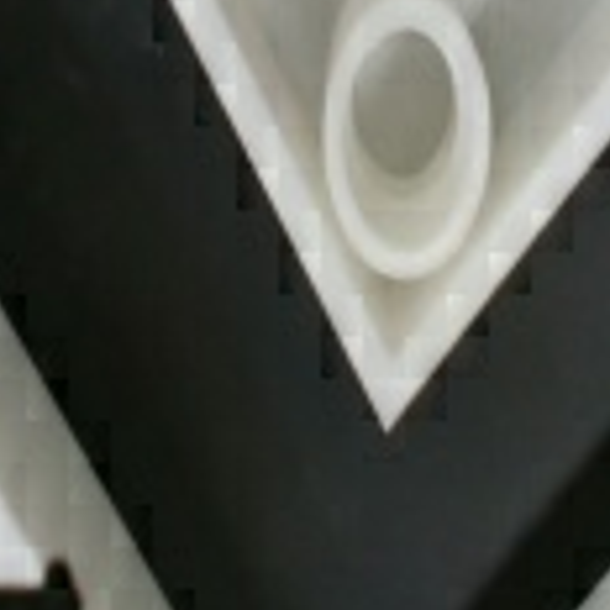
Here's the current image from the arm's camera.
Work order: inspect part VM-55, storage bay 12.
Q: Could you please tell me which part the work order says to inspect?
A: The work order says to inspect part VM-55.
Q: Quick check: how far is pixel <397, 244> from the spot at <407, 123>?
A: 29 mm
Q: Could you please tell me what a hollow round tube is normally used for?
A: A hollow tube is normally used to hold something inserted into it or to let something pass through.
Q: Depth to the spot at <407, 123>, please.
A: 186 mm
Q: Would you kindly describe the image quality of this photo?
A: The photo is blurry and low in resolution, with blocky compression marks along the edges.
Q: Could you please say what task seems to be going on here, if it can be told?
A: Unclear from this view
